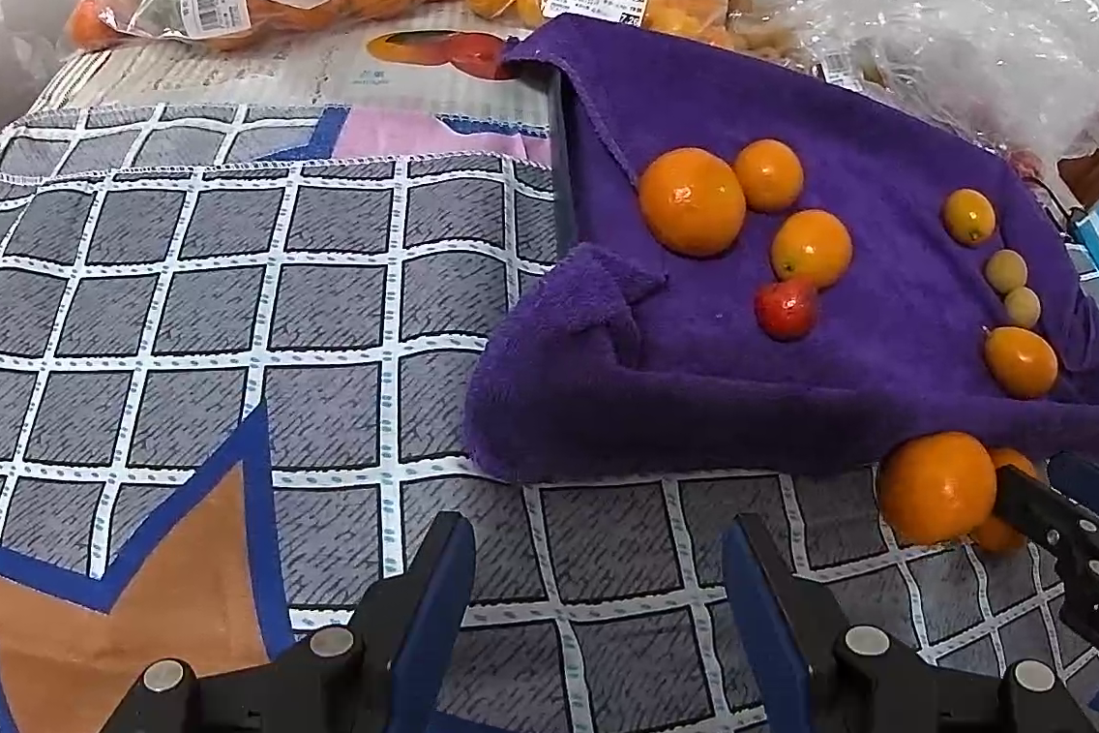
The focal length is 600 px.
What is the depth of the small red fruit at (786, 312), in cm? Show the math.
Real size: about 2.1 cm
Opposite edges: (786, 280), (786, 340)
Apparent size = 340 - 280 = 60 px
Distance from the camera = focal length * real size / apparent size = 600 * 2.1 / 60 = 21.0 cm
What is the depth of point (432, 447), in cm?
15.3
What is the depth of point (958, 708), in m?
0.063
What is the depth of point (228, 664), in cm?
11.2
